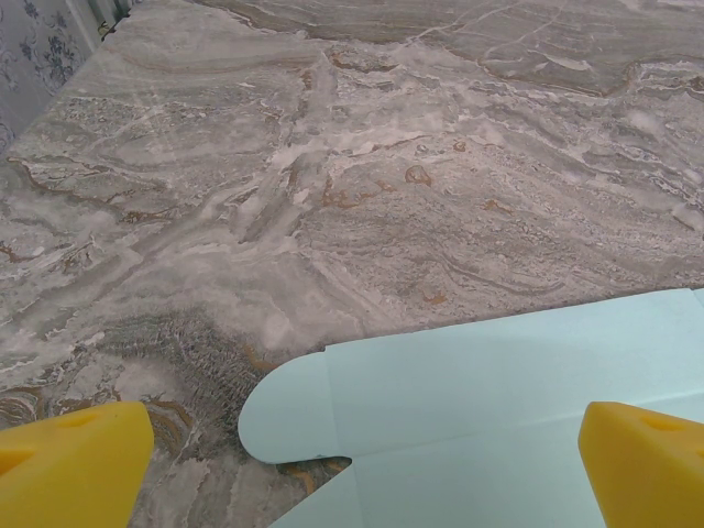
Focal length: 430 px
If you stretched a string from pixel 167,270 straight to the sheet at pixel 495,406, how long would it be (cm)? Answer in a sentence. A straight line from pixel 167,270 to the sheet at pixel 495,406 would be 14.8 cm long.
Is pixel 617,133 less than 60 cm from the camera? Yes.
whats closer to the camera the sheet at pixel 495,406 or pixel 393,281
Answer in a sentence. Of the sheet at pixel 495,406 and pixel 393,281, the shallower in depth is the sheet at pixel 495,406.
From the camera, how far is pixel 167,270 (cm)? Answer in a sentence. Relative to the camera, pixel 167,270 sits at a depth of 19.3 cm.
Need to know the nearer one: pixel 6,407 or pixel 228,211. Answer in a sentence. Of pixel 6,407 and pixel 228,211, nearest the camera position is pixel 6,407.
